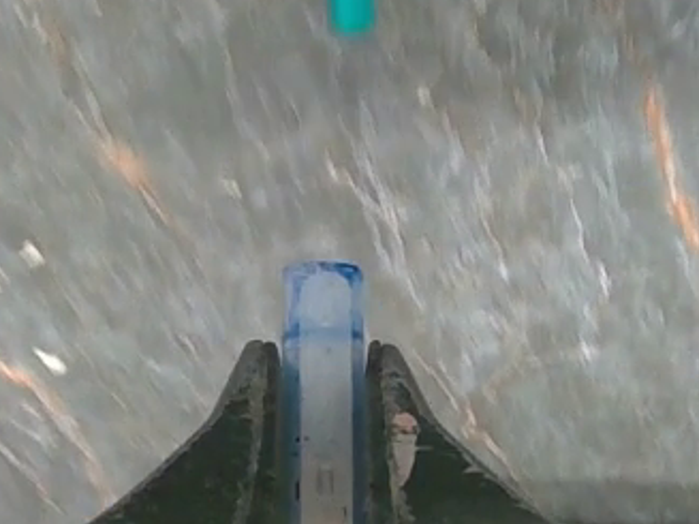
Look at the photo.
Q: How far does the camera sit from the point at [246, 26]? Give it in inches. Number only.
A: 10.9
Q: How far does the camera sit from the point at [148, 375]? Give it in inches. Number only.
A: 13.8
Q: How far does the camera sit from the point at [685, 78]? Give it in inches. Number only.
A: 10.0
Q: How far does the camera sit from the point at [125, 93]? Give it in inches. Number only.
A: 11.6
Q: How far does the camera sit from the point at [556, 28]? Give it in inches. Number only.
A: 10.1
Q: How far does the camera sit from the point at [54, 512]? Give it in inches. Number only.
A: 15.7
